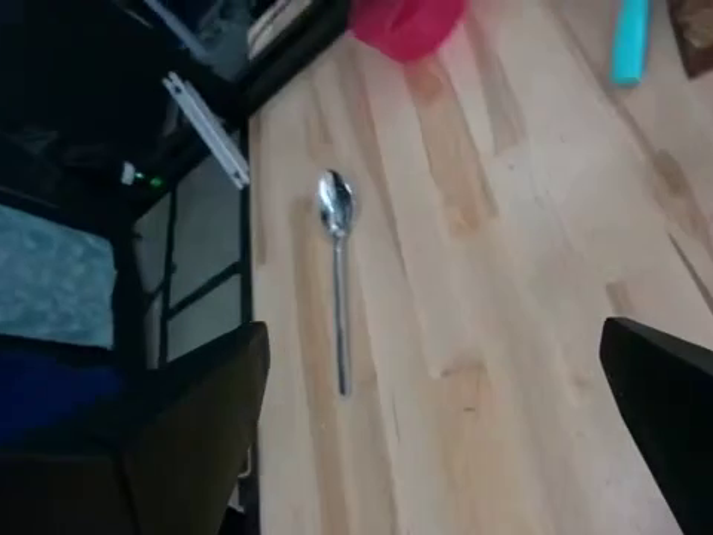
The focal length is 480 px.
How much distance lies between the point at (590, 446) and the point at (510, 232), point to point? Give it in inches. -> 5.7 in
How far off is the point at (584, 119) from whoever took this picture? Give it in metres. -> 0.316 m
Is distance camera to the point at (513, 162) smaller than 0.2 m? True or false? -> false
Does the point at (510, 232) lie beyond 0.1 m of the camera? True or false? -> true
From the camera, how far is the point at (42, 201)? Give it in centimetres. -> 257.9 cm
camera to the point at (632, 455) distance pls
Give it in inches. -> 9.4 in
